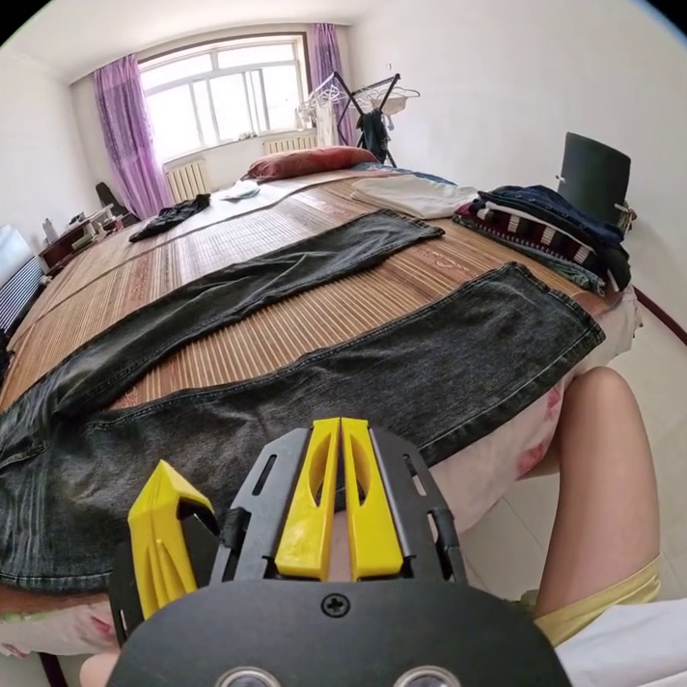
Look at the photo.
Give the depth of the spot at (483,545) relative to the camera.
564 mm.
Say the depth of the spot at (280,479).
75 mm.
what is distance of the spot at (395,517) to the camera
62 mm.
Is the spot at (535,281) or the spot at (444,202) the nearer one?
The spot at (535,281).
